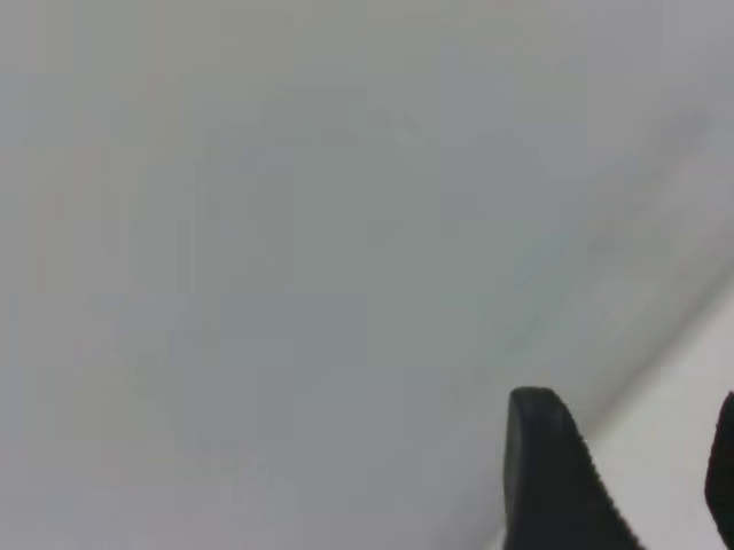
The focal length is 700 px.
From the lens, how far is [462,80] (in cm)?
34.9

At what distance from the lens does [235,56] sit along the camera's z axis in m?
0.30

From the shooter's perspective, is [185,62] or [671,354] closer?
[185,62]

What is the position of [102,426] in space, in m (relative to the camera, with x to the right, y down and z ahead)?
(-0.134, 0.071, 0.349)

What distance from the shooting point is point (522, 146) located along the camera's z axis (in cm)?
38.2

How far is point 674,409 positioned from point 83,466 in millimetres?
339

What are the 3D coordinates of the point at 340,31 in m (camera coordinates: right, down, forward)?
(-0.015, -0.112, 0.313)

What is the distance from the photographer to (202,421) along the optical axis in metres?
0.37

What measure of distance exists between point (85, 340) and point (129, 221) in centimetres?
6.2

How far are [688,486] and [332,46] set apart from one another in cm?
31.1

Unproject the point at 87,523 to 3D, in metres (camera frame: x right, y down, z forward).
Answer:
(-0.150, 0.126, 0.370)

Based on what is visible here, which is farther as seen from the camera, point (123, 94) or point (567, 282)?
point (567, 282)

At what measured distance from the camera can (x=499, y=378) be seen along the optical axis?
18.26 inches

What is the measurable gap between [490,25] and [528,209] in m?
0.11

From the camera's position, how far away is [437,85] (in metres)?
0.34

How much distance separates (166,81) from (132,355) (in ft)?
0.43

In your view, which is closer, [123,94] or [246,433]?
[123,94]

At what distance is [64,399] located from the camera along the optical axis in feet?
1.09

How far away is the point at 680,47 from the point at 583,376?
0.21m

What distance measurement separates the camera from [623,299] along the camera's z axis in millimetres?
476

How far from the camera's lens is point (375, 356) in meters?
0.41
